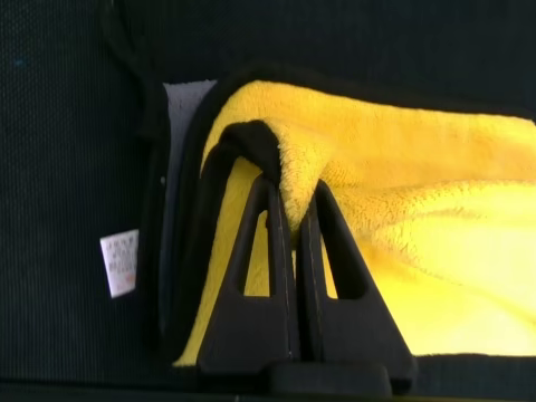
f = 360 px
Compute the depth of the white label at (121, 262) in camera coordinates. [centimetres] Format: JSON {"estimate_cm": 15.2}
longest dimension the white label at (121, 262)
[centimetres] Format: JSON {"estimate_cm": 2.5}
